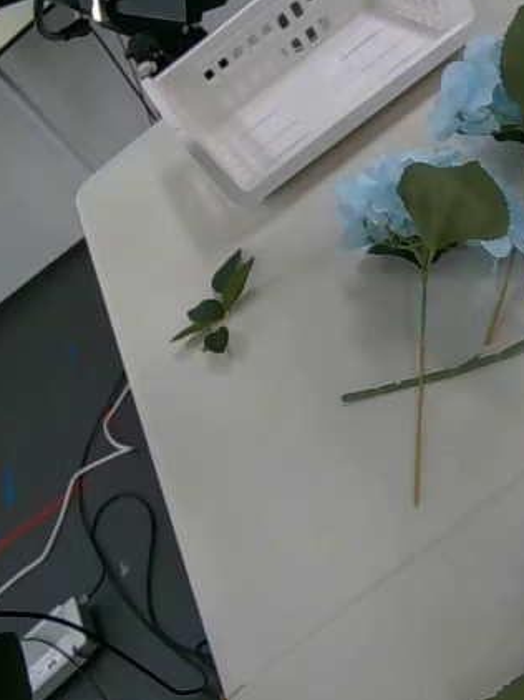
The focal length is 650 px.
Looking at pixel (x=123, y=659) and pixel (x=422, y=644), what sits nearer the lens is pixel (x=422, y=644).
The estimated depth of pixel (x=486, y=92) from the camera is 55.1cm.
Pixel (x=417, y=432) appears at a camera distance of 48.3cm.
The estimated depth of pixel (x=256, y=301) from the camera is 67.6cm.
The distance between the lens and pixel (x=504, y=168) is 59.0cm.
